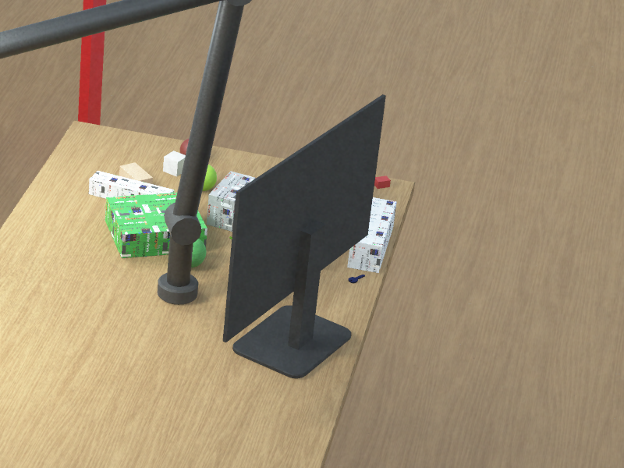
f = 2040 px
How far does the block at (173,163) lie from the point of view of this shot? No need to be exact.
468 cm
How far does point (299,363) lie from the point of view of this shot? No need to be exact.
406 cm
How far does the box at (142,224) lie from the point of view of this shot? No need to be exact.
437 cm
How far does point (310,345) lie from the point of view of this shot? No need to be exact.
412 cm
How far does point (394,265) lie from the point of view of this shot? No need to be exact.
598 cm
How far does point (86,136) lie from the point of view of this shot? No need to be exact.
481 cm
